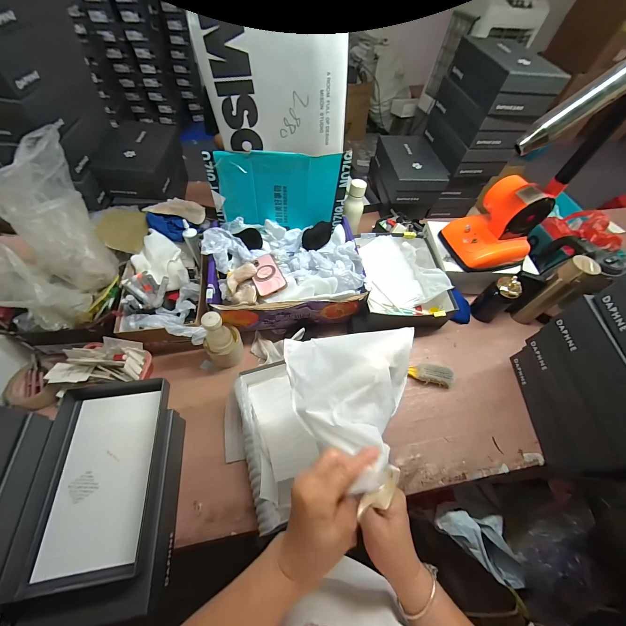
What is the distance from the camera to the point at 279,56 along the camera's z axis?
51.2 centimetres

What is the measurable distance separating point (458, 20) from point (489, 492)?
272.8 cm

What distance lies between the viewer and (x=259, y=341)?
0.74 meters

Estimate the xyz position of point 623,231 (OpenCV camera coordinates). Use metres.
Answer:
(1.276, -0.337, 1.123)

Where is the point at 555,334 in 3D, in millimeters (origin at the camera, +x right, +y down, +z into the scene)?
(537, 48, 605)

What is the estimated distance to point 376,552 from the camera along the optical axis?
0.31m

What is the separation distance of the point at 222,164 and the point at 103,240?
0.38 meters

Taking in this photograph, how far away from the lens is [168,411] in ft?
1.83

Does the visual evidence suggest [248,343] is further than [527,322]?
No

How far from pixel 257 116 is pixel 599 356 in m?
0.83

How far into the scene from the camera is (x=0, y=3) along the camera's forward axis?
56.7cm

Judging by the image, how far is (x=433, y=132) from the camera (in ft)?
3.29

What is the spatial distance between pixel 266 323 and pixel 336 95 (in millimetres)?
540

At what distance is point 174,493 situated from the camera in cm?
55.6

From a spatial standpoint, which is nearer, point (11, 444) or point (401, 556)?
point (401, 556)

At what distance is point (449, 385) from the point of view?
719mm

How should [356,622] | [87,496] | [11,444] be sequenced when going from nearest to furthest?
[356,622]
[11,444]
[87,496]

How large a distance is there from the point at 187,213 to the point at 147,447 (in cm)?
61.9

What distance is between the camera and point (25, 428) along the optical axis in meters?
0.45

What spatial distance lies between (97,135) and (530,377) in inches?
57.10

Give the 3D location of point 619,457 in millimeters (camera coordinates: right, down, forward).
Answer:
(510, 241, 455)

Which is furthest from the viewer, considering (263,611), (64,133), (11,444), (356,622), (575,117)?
(64,133)

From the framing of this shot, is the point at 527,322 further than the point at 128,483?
Yes
